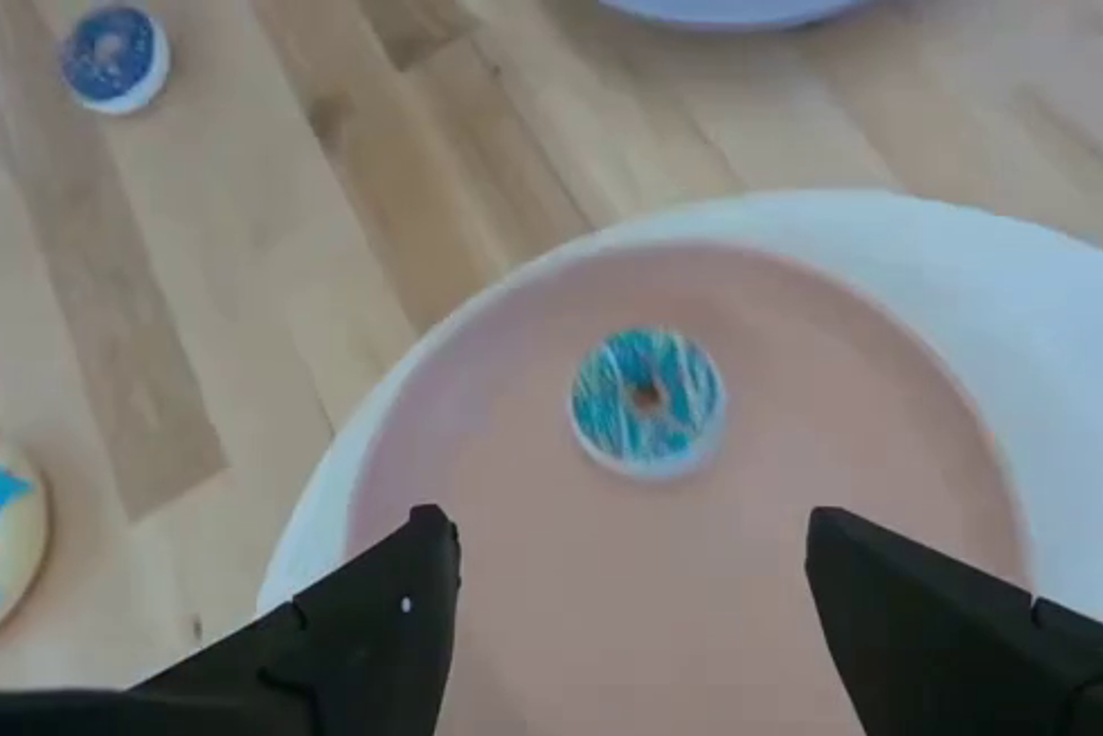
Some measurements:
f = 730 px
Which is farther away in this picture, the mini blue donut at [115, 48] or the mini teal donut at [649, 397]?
The mini blue donut.
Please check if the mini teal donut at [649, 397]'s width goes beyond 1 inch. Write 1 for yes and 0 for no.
1
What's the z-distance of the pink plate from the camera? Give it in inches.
About 8.7 inches.
